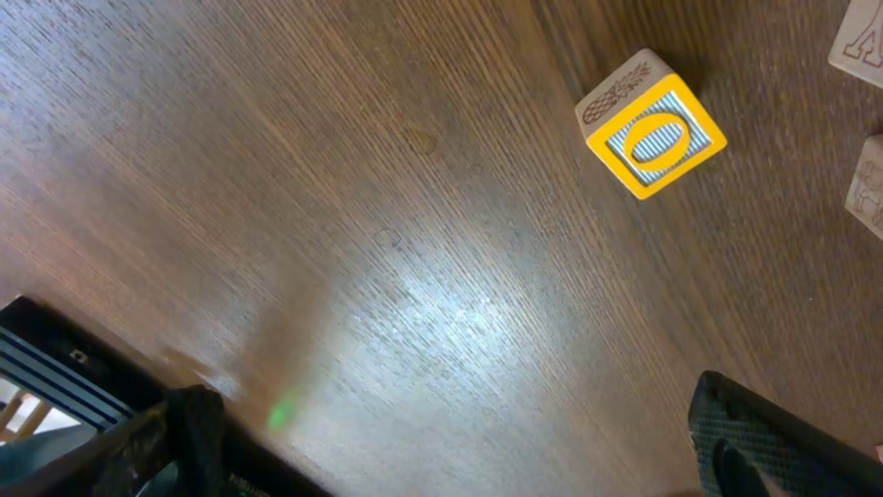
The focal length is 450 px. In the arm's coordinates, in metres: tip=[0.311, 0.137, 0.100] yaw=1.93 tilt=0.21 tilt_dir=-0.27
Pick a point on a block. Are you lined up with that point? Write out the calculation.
Block: at (651, 131)
Where the gripper would land: (474, 177)
Error right in the picture ≈ 0.053 m
Error up in the picture ≈ 0.035 m
Picture right, in the arm's axes = (cos(yaw), sin(yaw)) = (cos(1.93), sin(1.93)) = (-0.352, 0.936)
Picture up, in the arm's axes = (-sin(yaw), cos(yaw)) = (-0.936, -0.352)
Move = error right * picture right + error up * picture up = 0.053 * (-0.352, 0.936) + 0.035 * (-0.936, -0.352) = (-0.051, 0.037) m
New position = tip + move = (0.311, 0.137) + (-0.051, 0.037) = (0.260, 0.174) m
Length of the move = sqrt((-0.051)^2 + 0.037^2) = 0.063 m
Lined up (within 0.02 m)? 0.063 >= 0.02, so no
